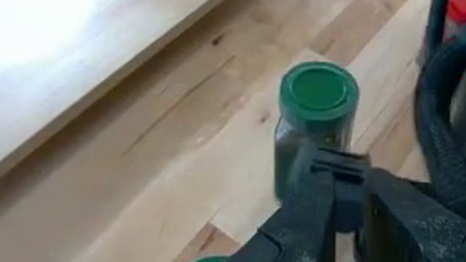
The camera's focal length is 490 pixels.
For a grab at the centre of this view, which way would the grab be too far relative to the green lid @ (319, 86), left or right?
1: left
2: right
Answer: 1
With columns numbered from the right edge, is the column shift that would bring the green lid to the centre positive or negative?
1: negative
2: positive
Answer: 2
